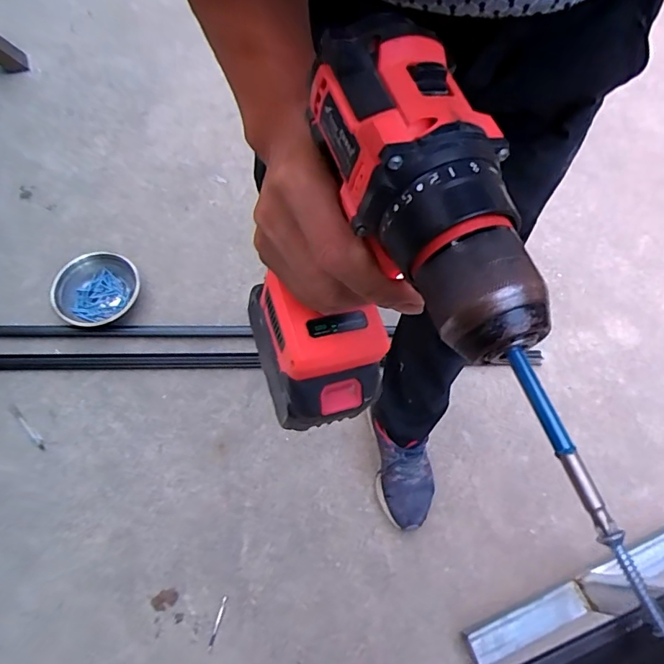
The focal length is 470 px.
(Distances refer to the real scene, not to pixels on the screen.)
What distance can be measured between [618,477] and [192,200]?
3.966 feet

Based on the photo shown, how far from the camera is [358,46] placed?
0.610ft

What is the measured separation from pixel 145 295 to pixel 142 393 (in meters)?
0.23

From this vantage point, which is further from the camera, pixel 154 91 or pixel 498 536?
pixel 154 91

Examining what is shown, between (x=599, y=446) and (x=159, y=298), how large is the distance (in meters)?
1.04

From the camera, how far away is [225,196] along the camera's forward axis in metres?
1.25

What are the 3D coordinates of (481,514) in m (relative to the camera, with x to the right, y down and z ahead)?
(0.299, 0.365, 0.945)

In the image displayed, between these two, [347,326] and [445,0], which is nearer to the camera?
[347,326]

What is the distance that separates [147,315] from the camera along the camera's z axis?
42.27 inches

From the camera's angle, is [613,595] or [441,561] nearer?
[613,595]

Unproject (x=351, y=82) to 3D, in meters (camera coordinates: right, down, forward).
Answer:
(0.008, -0.098, 0.186)

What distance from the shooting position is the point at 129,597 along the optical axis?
2.758 ft

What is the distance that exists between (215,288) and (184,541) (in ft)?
1.79

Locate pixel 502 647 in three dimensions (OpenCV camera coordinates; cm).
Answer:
(29.5, 54.5, 81.7)

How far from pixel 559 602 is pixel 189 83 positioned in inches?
65.01

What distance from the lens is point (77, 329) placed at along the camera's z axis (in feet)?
3.45

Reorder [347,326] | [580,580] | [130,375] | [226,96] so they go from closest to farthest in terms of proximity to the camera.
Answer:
[347,326], [580,580], [130,375], [226,96]

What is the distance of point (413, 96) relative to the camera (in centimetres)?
17.3

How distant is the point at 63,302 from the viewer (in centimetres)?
105.1

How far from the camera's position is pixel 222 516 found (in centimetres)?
91.2

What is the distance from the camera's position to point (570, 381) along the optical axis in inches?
42.21

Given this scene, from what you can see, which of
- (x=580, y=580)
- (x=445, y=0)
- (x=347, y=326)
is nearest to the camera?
(x=347, y=326)

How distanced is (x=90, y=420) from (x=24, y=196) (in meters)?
0.68
